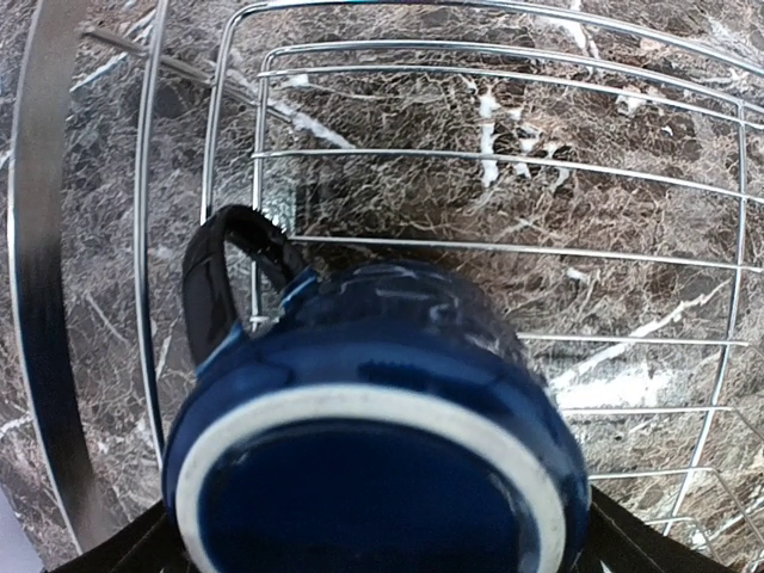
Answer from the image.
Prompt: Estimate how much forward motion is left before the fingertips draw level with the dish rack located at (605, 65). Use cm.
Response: 10.5 cm

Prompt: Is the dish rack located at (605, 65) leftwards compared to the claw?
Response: no

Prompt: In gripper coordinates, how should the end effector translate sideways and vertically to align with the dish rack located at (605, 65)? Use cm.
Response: 9.8 cm to the right, 11.9 cm up

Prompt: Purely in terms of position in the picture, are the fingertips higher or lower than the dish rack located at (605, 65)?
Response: lower

